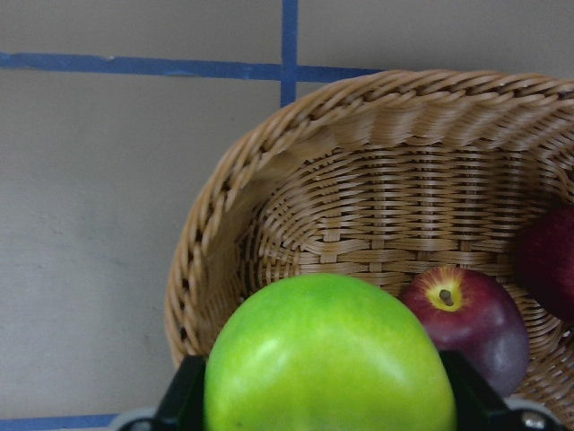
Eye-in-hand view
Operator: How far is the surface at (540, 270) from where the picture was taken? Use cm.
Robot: 26.5
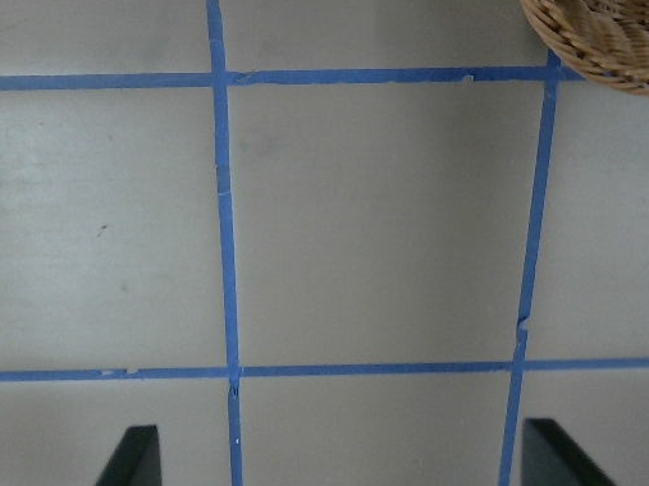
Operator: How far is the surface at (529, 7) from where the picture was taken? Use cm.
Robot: 34.7
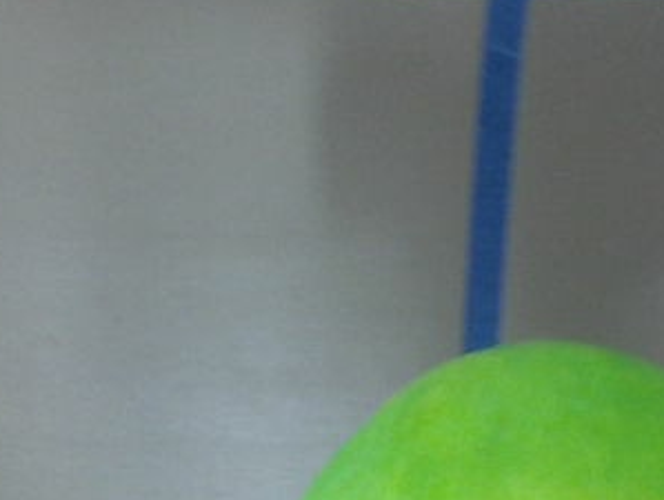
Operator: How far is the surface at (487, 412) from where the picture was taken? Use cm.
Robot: 16.0
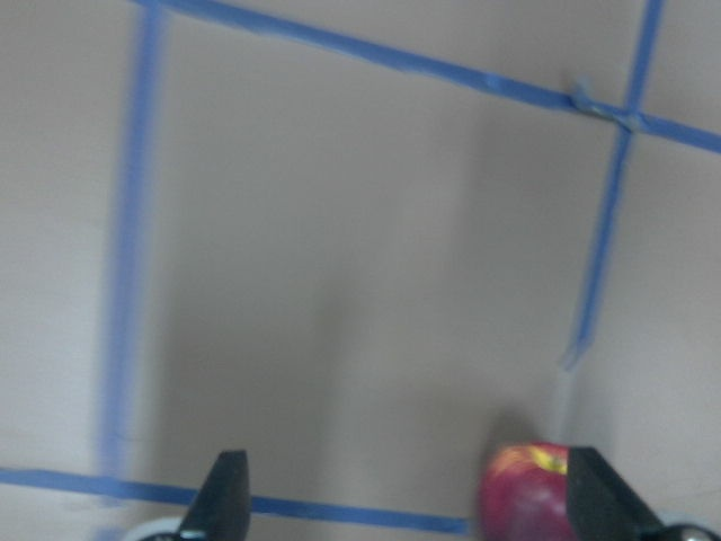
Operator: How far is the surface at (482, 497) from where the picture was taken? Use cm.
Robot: 29.1
